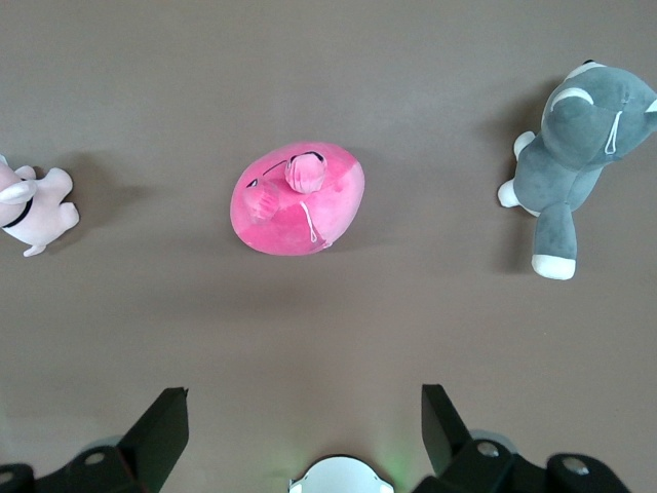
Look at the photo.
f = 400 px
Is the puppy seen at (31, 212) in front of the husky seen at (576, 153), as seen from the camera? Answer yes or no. no
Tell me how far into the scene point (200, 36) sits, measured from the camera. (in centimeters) 57
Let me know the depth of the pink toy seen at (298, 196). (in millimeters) 462
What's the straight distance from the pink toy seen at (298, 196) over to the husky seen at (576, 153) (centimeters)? 33
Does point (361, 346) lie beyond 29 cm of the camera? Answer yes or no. yes
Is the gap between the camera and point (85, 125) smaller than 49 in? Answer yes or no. yes
